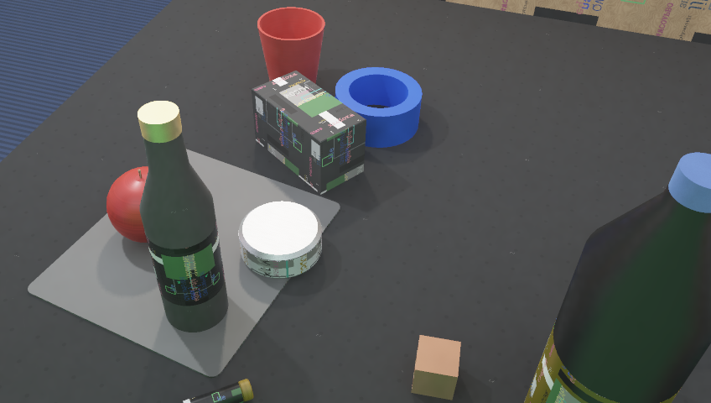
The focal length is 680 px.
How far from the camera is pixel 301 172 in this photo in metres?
0.799

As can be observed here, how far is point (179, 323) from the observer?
0.633 metres

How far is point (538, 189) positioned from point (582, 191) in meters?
0.052

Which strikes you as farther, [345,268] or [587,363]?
[345,268]

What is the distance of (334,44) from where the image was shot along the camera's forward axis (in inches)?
40.79

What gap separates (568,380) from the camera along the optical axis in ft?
1.463

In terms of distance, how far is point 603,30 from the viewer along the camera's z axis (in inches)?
43.13

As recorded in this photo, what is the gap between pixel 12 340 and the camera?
0.628 m

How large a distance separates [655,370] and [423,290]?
0.308 m

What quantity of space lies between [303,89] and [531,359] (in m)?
0.399

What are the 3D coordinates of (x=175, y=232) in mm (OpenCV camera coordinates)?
(-145, 25, 547)

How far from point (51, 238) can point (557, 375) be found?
53.7 cm

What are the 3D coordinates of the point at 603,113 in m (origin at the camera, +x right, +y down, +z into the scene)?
(0.338, -0.119, 0.926)

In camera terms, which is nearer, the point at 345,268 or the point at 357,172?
the point at 345,268

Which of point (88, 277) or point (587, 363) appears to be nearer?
point (587, 363)

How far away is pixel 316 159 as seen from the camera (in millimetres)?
758

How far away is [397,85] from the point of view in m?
0.890
